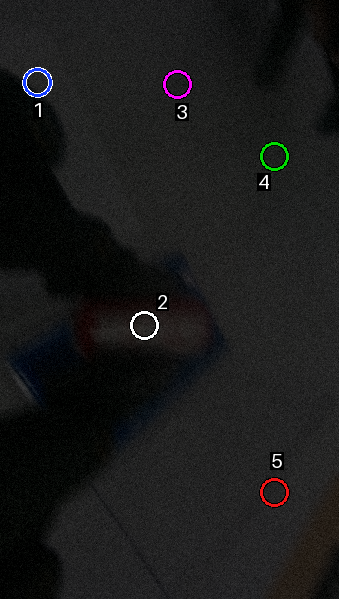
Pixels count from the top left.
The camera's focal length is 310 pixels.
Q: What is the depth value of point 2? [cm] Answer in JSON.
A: {"result_cm": 9.1}
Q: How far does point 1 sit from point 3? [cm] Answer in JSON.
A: {"result_cm": 11.5}
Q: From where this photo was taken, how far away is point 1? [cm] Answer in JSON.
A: {"result_cm": 19.1}
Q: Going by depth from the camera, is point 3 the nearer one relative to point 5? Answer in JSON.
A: {"result": true}
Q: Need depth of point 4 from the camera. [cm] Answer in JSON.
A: {"result_cm": 31.1}
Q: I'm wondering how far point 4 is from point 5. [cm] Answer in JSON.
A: {"result_cm": 33.0}
